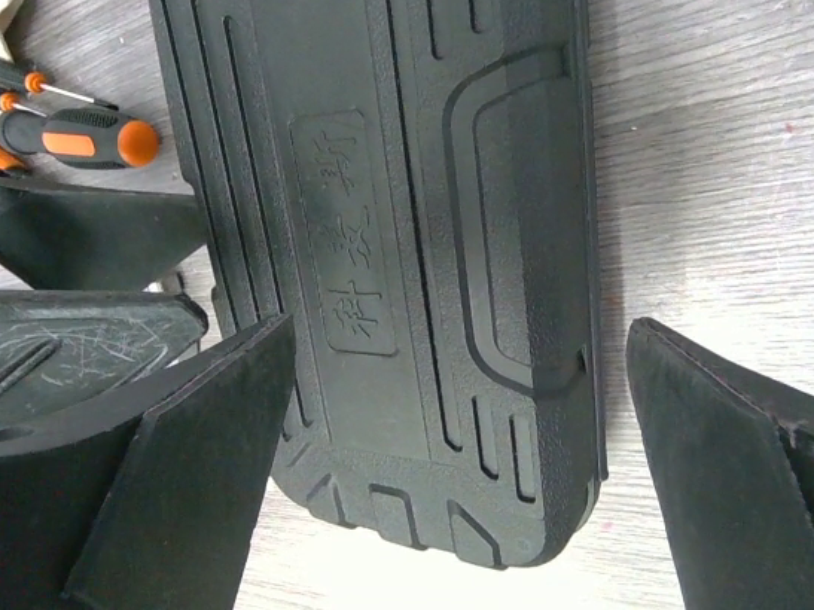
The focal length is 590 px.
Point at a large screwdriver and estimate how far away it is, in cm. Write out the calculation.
Pixel: (93, 137)
Endpoints: (78, 109), (78, 167)
Size in the image = 167 - 109 = 58 px
Physical size: about 2.9 cm
Depth = focal length * physical size / size in the image = 590 * 2.9 / 58 = 29.5 cm
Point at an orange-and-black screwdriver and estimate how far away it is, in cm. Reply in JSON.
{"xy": [20, 81], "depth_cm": 31.3}
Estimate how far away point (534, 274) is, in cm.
16.2
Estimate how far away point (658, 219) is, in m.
0.21
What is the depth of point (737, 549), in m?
0.09
